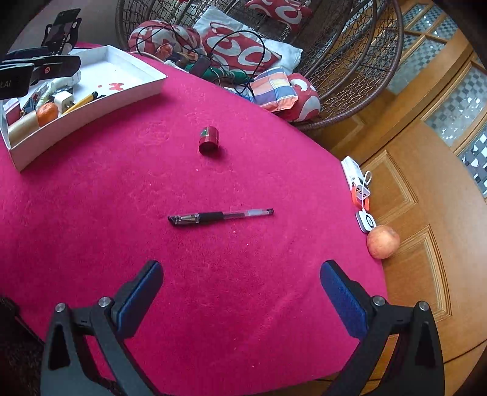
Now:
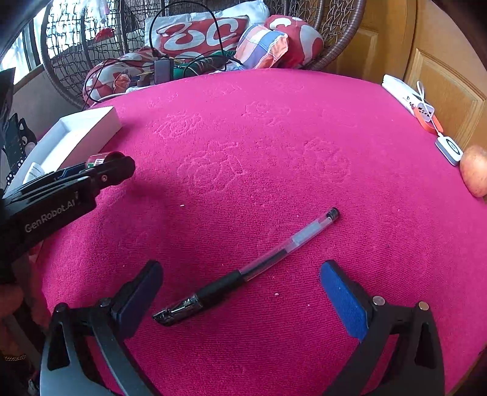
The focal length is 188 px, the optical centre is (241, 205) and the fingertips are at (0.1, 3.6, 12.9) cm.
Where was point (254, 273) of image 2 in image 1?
[228, 216]
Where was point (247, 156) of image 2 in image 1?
[237, 163]
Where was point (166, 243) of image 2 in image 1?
[183, 184]
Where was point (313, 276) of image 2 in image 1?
[252, 233]
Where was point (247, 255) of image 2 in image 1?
[225, 208]
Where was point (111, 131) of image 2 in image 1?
[151, 92]
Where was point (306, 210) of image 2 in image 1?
[257, 203]
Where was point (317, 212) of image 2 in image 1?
[263, 206]
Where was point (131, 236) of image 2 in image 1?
[160, 170]
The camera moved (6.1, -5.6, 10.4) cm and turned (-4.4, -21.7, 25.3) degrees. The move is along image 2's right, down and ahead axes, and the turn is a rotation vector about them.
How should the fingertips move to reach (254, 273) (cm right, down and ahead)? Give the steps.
In image 1: (228, 216)
Lens distortion: small
Corrected for the turn = (228, 216) rotated by (4.4, 21.7, -25.3) degrees = (302, 191)
Shift in y = 191 - 273 = -82 px
Pixels from centre = 191 - 205 = -14 px
Depth = (focal length · move down - pixels from centre · move ahead) / shift = (188 · (-5.6) - (-14) · 10.4) / (-82) = (-1052.8 - (-145.6)) / (-82) = -907.2 / (-82) = 11.1 cm
Right of the camera ≈ 0.8 cm
Down from the camera ≈ 4.2 cm
From the fingertips = (right, down, depth) - fingertips = (0.8, 4.2, 11.1) - (0.1, 3.6, 12.9) = (0.7, 0.6, -1.8) cm
Between the fingers? yes
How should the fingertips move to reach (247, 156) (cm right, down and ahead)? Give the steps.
In image 1: (237, 163)
Lens distortion: small
Corrected for the turn = (237, 163) rotated by (4.4, 21.7, -25.3) degrees = (287, 135)
Shift in x = 287 - 247 = 40 px
Pixels from centre = 287 - 241 = 46 px
Depth = (focal length · move right - pixels from centre · move ahead) / shift = (188 · 6.1 - 46 · 10.4) / 40 = (1146.8 - 478.4) / 40 = 668.4 / 40 = 16.7 cm
Right of the camera = (x - centre x) · depth / focal length = (247 - 241) · 16.7 / 188 = 0.5 cm
Down from the camera = (y - centre y) · depth / focal length = (156 - 205) · 16.7 / 188 = -4.4 cm
From the fingertips = (right, down, depth) - fingertips = (0.5, -4.4, 16.7) - (0.1, 3.6, 12.9) = (0.4, -8.0, 3.8) cm
Between the fingers? no
